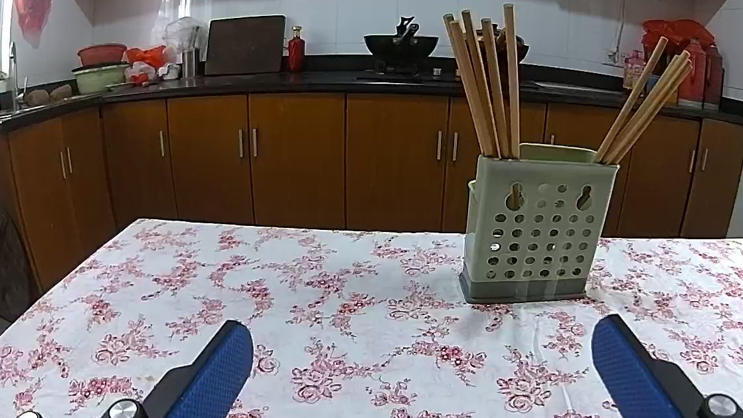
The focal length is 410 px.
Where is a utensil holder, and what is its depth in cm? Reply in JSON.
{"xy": [536, 208], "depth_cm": 34.7}
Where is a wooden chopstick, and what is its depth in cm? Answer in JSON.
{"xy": [610, 139], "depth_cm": 32.5}
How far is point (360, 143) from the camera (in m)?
1.471
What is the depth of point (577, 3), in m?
1.844
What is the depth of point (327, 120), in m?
1.434
